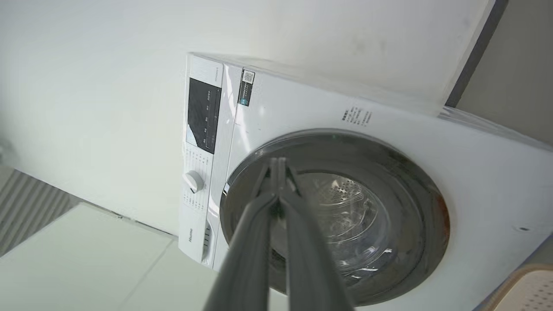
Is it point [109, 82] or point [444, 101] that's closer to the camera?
point [444, 101]
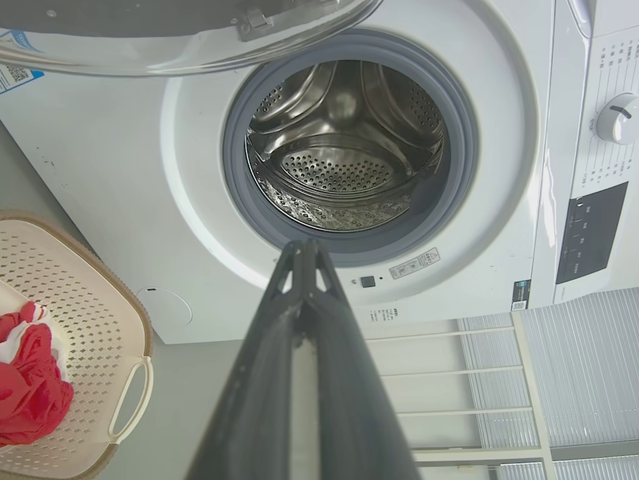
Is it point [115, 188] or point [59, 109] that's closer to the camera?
point [59, 109]
